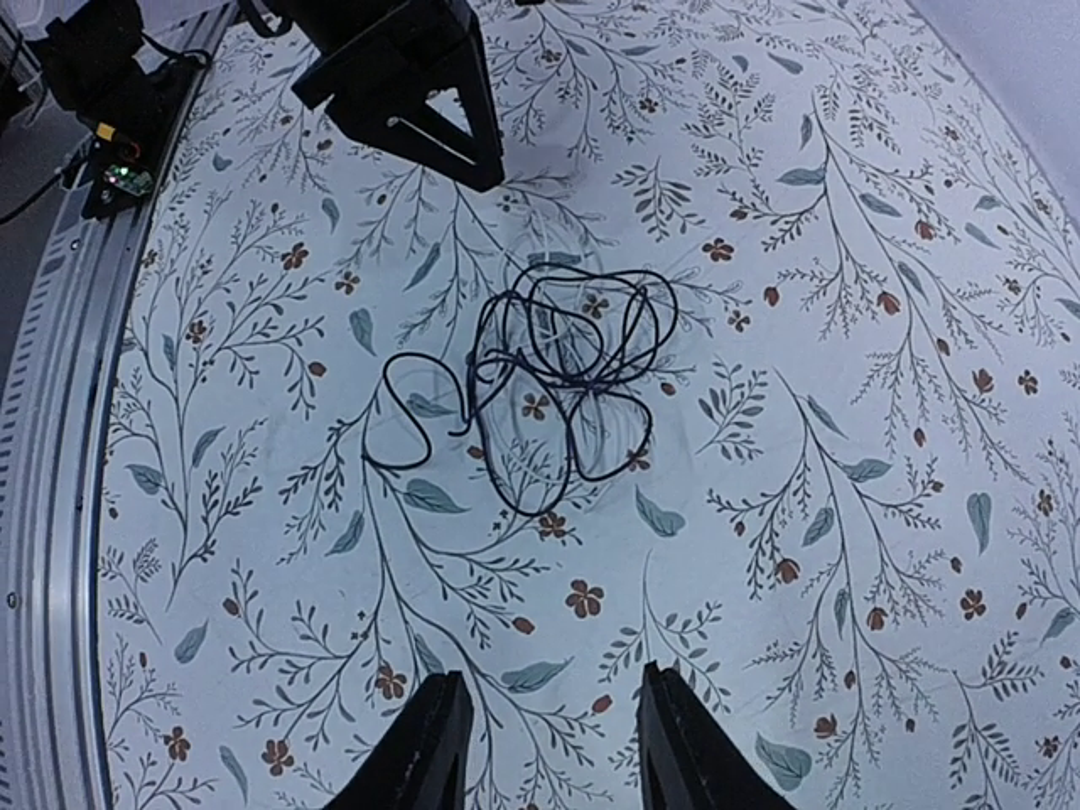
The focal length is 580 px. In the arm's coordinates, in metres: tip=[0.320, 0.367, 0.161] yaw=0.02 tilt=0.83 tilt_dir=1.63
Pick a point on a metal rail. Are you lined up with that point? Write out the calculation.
Metal rail: at (53, 422)
Going straight down, the gripper lands at: (564, 655)
Gap right in the image ≈ -0.339 m
Gap up in the image ≈ 0.117 m
Image right, in the arm's axes = (cos(yaw), sin(yaw)) = (cos(0.02), sin(0.02)) = (1.000, 0.020)
Image up, in the arm's axes = (-sin(yaw), cos(yaw)) = (-0.020, 1.000)
Move = gap right × image right + gap up × image up = -0.339 × (1.000, 0.020) + 0.117 × (-0.020, 1.000) = (-0.341, 0.110) m
Goal = tip + move = (0.320, 0.367) + (-0.341, 0.110) = (-0.021, 0.477) m
Length of the move = √((-0.341)² + 0.110²) = 0.358 m
Lined up (within 0.02 m)? 0.358 ≥ 0.02, so no
